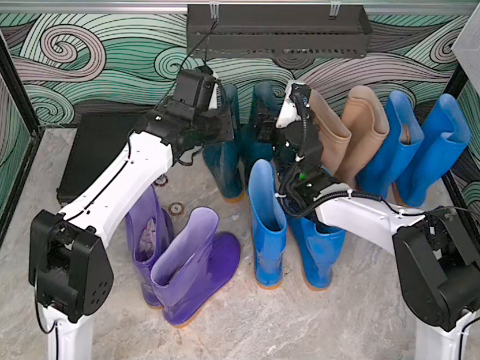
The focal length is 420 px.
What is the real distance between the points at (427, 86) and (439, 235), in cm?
75.5
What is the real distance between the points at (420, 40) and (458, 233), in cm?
70.3
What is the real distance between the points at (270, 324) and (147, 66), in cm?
71.5
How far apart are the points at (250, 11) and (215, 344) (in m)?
0.725
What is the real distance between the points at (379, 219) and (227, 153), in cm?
39.0
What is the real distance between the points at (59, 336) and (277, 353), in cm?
45.5
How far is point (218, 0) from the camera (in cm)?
96.8
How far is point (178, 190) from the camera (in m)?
1.092
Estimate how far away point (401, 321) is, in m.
0.875
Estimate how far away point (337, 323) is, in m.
0.873
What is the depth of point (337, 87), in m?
1.183
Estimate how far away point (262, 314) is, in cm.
88.3
